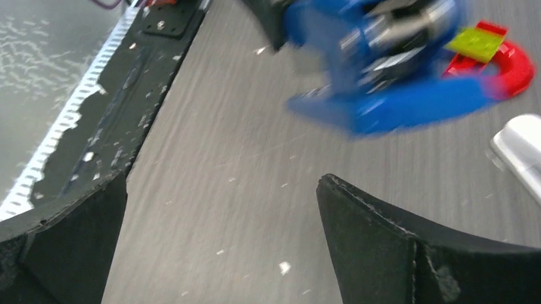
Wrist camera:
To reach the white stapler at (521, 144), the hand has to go right.
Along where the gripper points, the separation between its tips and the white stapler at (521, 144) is 109mm.
